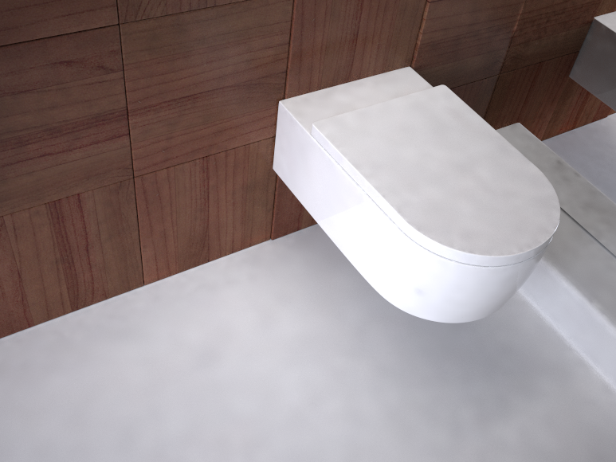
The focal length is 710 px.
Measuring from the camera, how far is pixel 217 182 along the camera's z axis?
1.46 m

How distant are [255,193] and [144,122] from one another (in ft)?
1.17

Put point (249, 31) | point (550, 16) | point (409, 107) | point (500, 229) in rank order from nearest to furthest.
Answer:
point (500, 229) < point (249, 31) < point (409, 107) < point (550, 16)

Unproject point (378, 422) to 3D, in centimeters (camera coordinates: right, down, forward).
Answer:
(14, 38, 138)

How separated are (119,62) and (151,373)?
611mm

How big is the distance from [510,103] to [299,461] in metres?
0.99

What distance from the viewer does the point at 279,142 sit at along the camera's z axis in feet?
4.74

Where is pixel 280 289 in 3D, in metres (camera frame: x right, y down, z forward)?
(-0.06, 0.13, 1.59)

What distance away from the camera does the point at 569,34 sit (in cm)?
151

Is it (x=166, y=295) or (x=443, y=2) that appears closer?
(x=443, y=2)

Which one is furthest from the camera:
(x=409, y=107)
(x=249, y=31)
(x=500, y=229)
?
(x=409, y=107)

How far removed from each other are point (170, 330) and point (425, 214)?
0.62 m

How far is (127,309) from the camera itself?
151cm

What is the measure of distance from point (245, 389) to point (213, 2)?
729 mm

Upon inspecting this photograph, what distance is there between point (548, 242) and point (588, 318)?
0.41 m

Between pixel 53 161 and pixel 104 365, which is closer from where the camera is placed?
pixel 53 161

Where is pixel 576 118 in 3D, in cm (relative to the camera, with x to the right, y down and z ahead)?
(60, -25, 156)

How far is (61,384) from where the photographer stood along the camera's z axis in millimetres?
1372

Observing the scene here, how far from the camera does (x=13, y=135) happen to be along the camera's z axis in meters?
1.13

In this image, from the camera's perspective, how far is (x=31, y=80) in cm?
109

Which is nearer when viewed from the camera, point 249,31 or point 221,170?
point 249,31

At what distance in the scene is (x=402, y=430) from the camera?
1375 millimetres

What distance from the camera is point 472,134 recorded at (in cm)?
134
